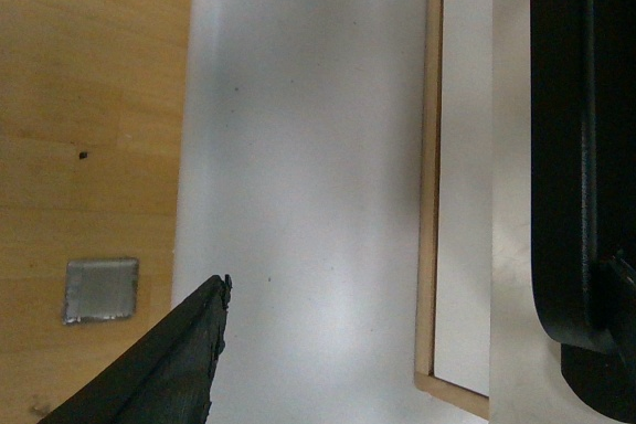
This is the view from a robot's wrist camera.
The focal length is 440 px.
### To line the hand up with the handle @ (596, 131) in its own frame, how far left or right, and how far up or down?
4.4 cm right, 3.2 cm up

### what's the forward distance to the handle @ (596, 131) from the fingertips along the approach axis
1.1 cm

